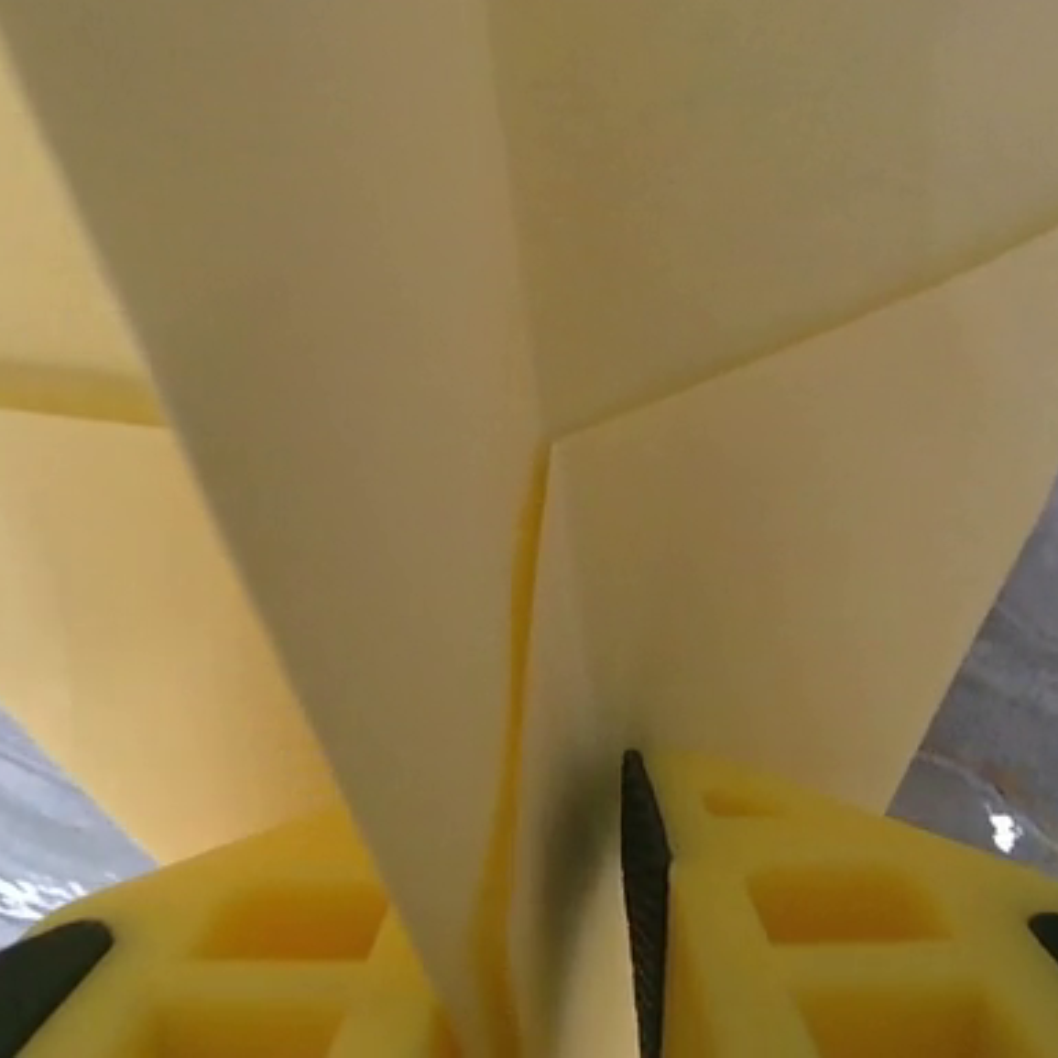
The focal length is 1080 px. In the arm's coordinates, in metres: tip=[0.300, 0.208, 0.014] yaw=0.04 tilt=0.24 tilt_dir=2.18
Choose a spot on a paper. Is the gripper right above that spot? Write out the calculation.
Paper: pixel (515, 116)
Going straight down, the gripper lands at: (573, 792)
Error right in the image ≈ -0.003 m
Error up in the image ≈ 0.058 m
Image right, in the arm's axes = (cos(yaw), sin(yaw)) = (cos(0.04), sin(0.04)) = (0.999, 0.040)
Image up, in the arm's axes = (-sin(yaw), cos(yaw)) = (-0.040, 0.999)
Move = error right × image right + error up × image up = -0.003 × (0.999, 0.040) + 0.058 × (-0.040, 0.999) = (-0.005, 0.058) m
Target = tip + move = (0.300, 0.208) + (-0.005, 0.058) = (0.295, 0.266) m
Length of the move = √((-0.005)² + 0.058²) = 0.058 m
Lined up (within 0.02 m)? 0.058 ≥ 0.02, so no
